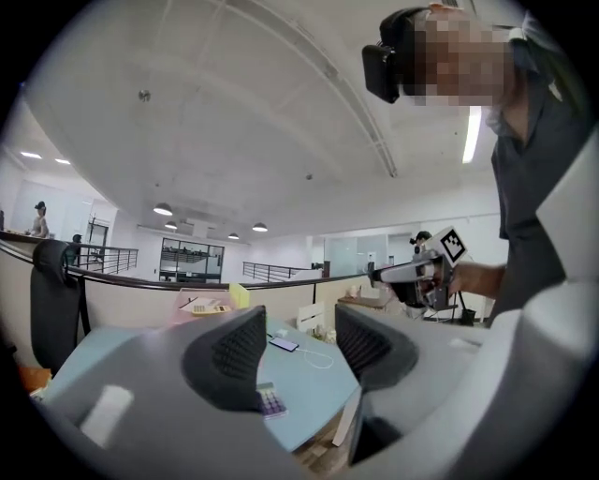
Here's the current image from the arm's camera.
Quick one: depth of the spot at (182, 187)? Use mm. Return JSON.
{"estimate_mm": 3954}
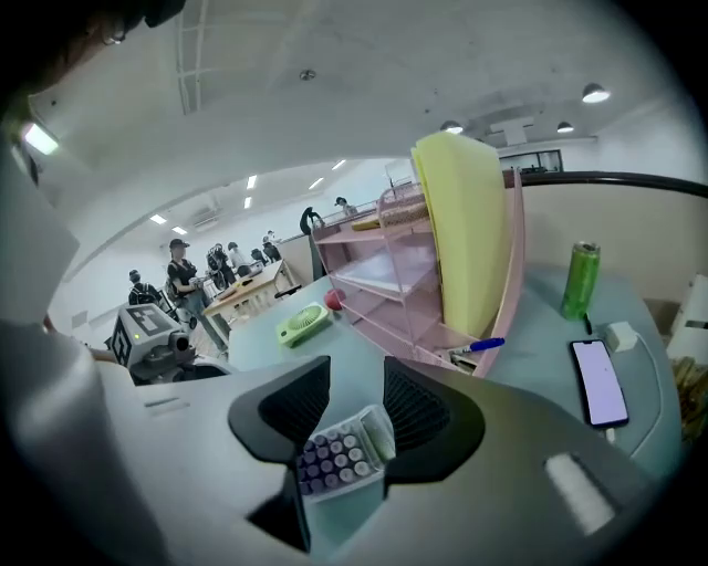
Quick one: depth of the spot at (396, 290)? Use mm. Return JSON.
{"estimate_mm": 211}
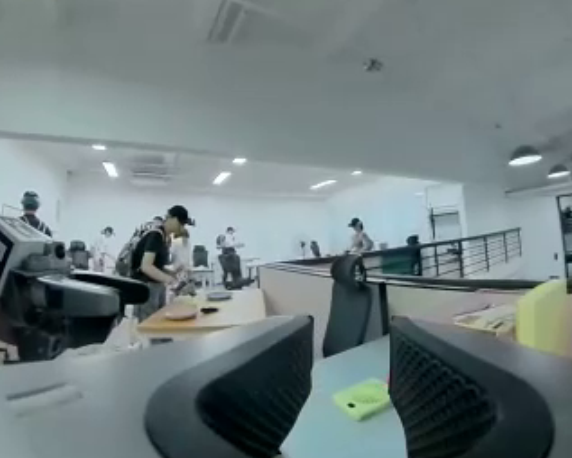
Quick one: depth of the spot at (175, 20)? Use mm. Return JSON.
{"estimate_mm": 2294}
